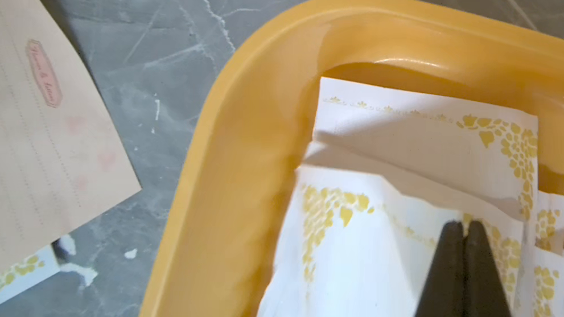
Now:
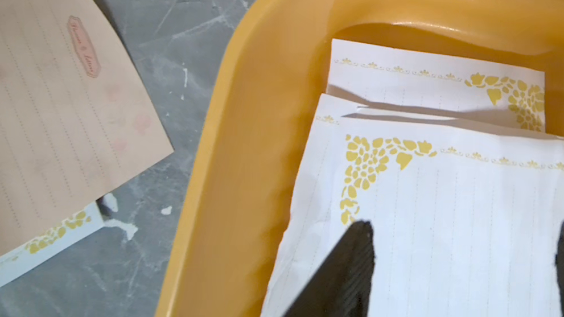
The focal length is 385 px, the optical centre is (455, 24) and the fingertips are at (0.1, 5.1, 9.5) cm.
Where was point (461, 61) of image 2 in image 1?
[453, 101]
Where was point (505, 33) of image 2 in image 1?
[499, 76]
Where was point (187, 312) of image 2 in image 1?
out of view
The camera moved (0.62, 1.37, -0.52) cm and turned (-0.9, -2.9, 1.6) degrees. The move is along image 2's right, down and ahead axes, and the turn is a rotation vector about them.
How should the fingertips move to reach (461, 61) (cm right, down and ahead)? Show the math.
In image 1: (453, 101)
Lens distortion: small, but non-square pixels can throw off triangulation
Estimated depth: about 16.4 cm
Right of the camera = (x - centre x) * depth / focal length = (461 - 455) * 16.4 / 385 = 0.3 cm
Down from the camera = (y - centre y) * depth / focal length = (61 - 24) * 16.4 / 385 = 1.6 cm
From the fingertips = (right, down, depth) - fingertips = (0.3, 1.6, 16.4) - (0.1, 5.1, 9.5) = (0.2, -3.5, 6.9) cm
Between the fingers? no
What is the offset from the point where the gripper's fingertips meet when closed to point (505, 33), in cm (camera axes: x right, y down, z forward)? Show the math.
In image 1: (499, 76)
Lens distortion: small, but non-square pixels can throw off triangulation
Estimated depth: about 16.5 cm
Right of the camera = (x - centre x) * depth / focal length = (505 - 455) * 16.5 / 385 = 2.1 cm
Down from the camera = (y - centre y) * depth / focal length = (33 - 24) * 16.5 / 385 = 0.4 cm
From the fingertips = (right, down, depth) - fingertips = (2.1, 0.4, 16.5) - (0.1, 5.1, 9.5) = (2.0, -4.7, 7.0) cm
Between the fingers? no
